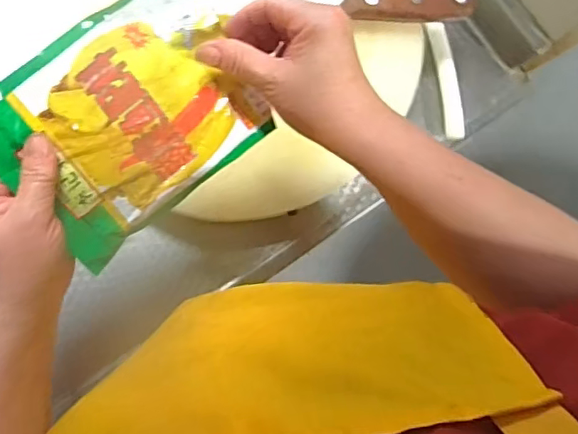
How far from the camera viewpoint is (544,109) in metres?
1.769

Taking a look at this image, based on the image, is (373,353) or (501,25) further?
(501,25)

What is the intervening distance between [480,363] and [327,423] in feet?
0.229

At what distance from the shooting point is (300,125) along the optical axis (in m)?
0.362

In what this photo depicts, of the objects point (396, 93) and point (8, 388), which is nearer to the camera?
point (8, 388)

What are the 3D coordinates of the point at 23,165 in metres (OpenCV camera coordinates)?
(-0.169, -0.032, 0.331)

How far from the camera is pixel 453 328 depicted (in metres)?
0.265

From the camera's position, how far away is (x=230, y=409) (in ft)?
0.810

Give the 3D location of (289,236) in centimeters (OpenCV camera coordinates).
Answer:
(-0.3, 2.2, 63.5)

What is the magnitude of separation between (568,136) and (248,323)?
170.0 cm

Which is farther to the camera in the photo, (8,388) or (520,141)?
(520,141)

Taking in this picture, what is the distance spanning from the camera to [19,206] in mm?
318

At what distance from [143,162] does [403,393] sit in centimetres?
22.3

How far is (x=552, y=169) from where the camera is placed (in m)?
1.817

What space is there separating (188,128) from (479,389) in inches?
9.22

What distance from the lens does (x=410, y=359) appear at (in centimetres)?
25.4

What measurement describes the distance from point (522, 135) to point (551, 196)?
0.675 feet

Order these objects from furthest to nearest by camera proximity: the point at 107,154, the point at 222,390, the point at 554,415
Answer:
the point at 107,154 → the point at 222,390 → the point at 554,415

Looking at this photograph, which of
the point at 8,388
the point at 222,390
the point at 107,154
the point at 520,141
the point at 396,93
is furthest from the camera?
the point at 520,141

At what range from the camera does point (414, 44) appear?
0.567 meters

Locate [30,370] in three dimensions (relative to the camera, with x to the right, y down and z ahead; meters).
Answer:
(-0.165, 0.098, 0.335)

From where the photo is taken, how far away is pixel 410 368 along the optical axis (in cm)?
25.1

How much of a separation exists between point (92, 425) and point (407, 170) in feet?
0.790
